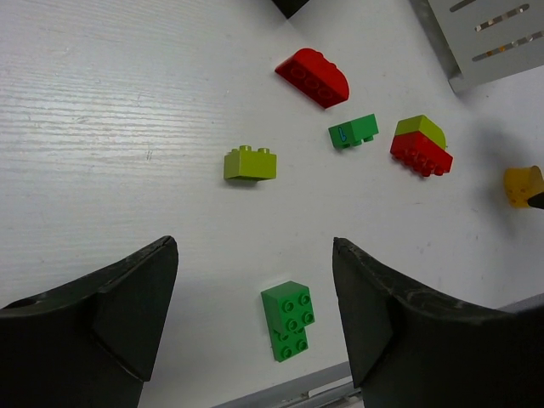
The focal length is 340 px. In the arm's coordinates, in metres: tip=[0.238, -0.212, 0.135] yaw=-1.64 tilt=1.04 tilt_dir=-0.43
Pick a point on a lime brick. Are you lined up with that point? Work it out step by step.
Lime brick: pixel (251, 163)
Where the gripper would land if lowered vertically: (176, 236)
Offset right in the image ≈ 0.046 m
Offset up in the image ≈ 0.055 m
Image right, in the arm's axes = (cos(yaw), sin(yaw)) = (cos(-1.64), sin(-1.64)) = (-0.069, -0.998)
Image up, in the arm's axes = (-sin(yaw), cos(yaw)) = (0.998, -0.069)
Move = offset right × image right + offset up × image up = 0.046 × (-0.069, -0.998) + 0.055 × (0.998, -0.069) = (0.052, -0.050) m
Target = tip + move = (0.238, -0.212) + (0.052, -0.050) = (0.290, -0.262) m
Distance to move = √(0.052² + (-0.050)²) = 0.072 m
Lined up (within 0.02 m)? 0.072 ≥ 0.02, so no
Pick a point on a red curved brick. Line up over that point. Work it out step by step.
Red curved brick: pixel (314, 77)
Where the gripper would land if lowered vertically: (176, 236)
Offset right in the image ≈ 0.106 m
Offset up in the image ≈ 0.135 m
Image right, in the arm's axes = (cos(yaw), sin(yaw)) = (cos(-1.64), sin(-1.64)) = (-0.069, -0.998)
Image up, in the arm's axes = (-sin(yaw), cos(yaw)) = (0.998, -0.069)
Move = offset right × image right + offset up × image up = 0.106 × (-0.069, -0.998) + 0.135 × (0.998, -0.069) = (0.127, -0.115) m
Target = tip + move = (0.238, -0.212) + (0.127, -0.115) = (0.365, -0.327) m
Distance to move = √(0.127² + (-0.115)²) = 0.171 m
Lined up before the move (within 0.02 m)? 0.171 ≥ 0.02, so no
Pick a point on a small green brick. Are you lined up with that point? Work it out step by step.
Small green brick: pixel (354, 131)
Where the gripper would land if lowered vertically: (176, 236)
Offset right in the image ≈ 0.148 m
Offset up in the image ≈ 0.093 m
Image right, in the arm's axes = (cos(yaw), sin(yaw)) = (cos(-1.64), sin(-1.64)) = (-0.069, -0.998)
Image up, in the arm's axes = (-sin(yaw), cos(yaw)) = (0.998, -0.069)
Move = offset right × image right + offset up × image up = 0.148 × (-0.069, -0.998) + 0.093 × (0.998, -0.069) = (0.083, -0.154) m
Target = tip + move = (0.238, -0.212) + (0.083, -0.154) = (0.321, -0.366) m
Distance to move = √(0.083² + (-0.154)²) = 0.175 m
Lined up (within 0.02 m)? 0.175 ≥ 0.02, so no
